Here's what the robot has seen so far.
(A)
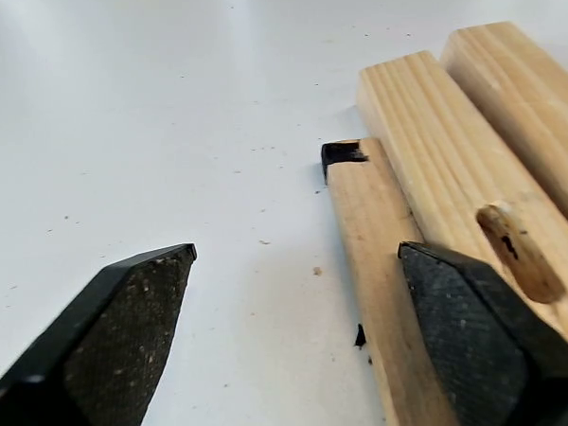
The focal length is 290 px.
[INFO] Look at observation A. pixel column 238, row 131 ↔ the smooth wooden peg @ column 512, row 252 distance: 5.9 in
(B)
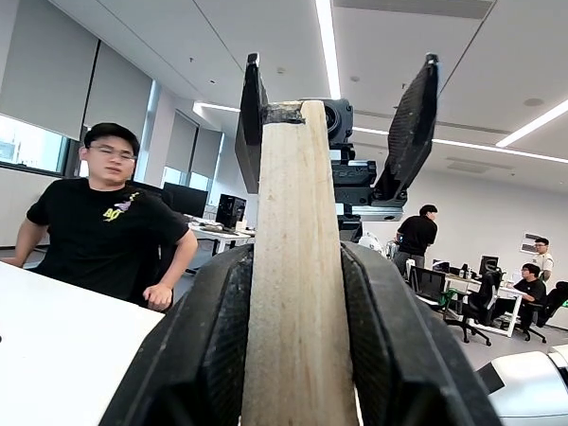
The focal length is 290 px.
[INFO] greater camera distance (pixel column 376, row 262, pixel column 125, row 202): Pixel column 125, row 202
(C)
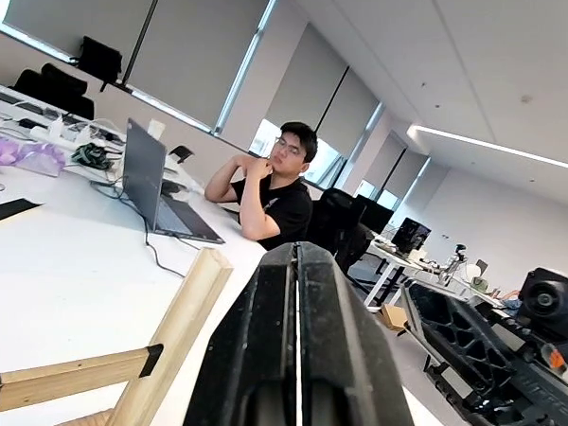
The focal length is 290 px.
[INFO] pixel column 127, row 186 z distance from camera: 33.7 in
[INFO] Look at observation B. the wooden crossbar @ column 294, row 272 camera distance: 3.1 in
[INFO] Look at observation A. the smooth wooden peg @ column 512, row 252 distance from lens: 3.5 in
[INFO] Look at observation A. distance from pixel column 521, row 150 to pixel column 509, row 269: 2.3 in
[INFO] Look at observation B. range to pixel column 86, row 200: 40.9 in
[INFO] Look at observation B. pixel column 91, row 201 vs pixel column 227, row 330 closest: Pixel column 227, row 330
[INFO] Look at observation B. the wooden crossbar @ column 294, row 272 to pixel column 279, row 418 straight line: 1.4 in
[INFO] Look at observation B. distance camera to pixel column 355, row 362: 2.6 in
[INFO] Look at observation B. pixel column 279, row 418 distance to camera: 2.5 in
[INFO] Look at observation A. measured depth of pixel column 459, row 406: 2.4 in
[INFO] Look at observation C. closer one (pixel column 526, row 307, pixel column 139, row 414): Pixel column 526, row 307
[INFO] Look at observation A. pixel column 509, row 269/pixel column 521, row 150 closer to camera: Pixel column 509, row 269
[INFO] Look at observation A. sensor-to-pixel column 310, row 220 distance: 5.3 in
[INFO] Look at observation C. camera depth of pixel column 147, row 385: 8.6 in
